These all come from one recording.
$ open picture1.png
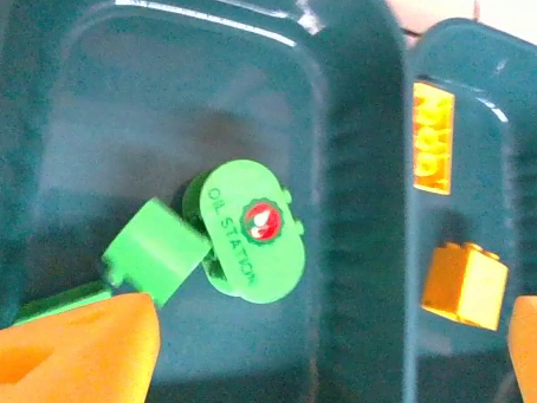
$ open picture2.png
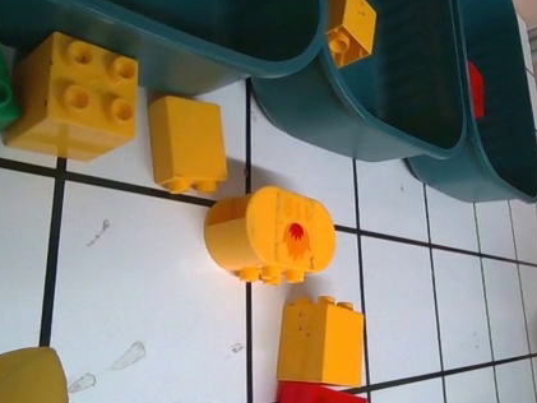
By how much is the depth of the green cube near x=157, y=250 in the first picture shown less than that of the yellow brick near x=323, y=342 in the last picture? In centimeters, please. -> 6.4 centimetres
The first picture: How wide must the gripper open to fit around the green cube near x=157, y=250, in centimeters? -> 3.1 centimetres
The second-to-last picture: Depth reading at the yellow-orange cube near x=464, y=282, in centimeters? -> 26.7 centimetres
